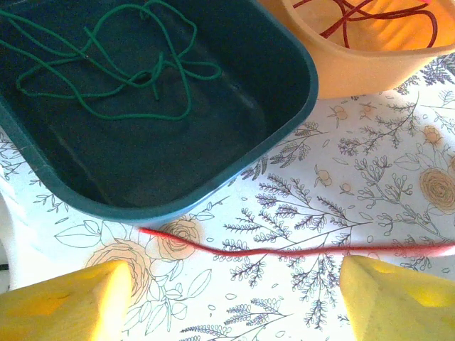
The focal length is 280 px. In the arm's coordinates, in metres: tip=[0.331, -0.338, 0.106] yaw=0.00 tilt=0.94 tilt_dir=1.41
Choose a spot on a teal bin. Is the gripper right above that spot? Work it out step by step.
Teal bin: pixel (298, 106)
Where the gripper would land: (205, 289)
Error right in the picture ~ 0.046 m
Error up in the picture ~ 0.096 m
Picture right, in the arm's axes = (cos(yaw), sin(yaw)) = (cos(0.00), sin(0.00)) = (1.000, 0.000)
Picture up, in the arm's axes = (-sin(yaw), cos(yaw)) = (0.000, 1.000)
Move = error right * picture right + error up * picture up = 0.046 * (1.000, 0.000) + 0.096 * (0.000, 1.000) = (0.046, 0.096) m
Target = tip + move = (0.331, -0.338) + (0.046, 0.096) = (0.377, -0.242) m
Length of the move = sqrt(0.046**2 + 0.096**2) = 0.106 m
Lined up (within 0.02 m)? 0.106 >= 0.02, so no
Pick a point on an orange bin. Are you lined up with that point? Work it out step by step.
Orange bin: pixel (370, 68)
Where the gripper would land: (205, 289)
Error right in the picture ~ 0.111 m
Error up in the picture ~ 0.148 m
Picture right, in the arm's axes = (cos(yaw), sin(yaw)) = (cos(0.00), sin(0.00)) = (1.000, 0.000)
Picture up, in the arm's axes = (-sin(yaw), cos(yaw)) = (0.000, 1.000)
Move = error right * picture right + error up * picture up = 0.111 * (1.000, 0.000) + 0.148 * (0.000, 1.000) = (0.111, 0.148) m
Target = tip + move = (0.331, -0.338) + (0.111, 0.148) = (0.442, -0.190) m
Length of the move = sqrt(0.111**2 + 0.148**2) = 0.185 m
Lined up (within 0.02 m)? 0.185 >= 0.02, so no
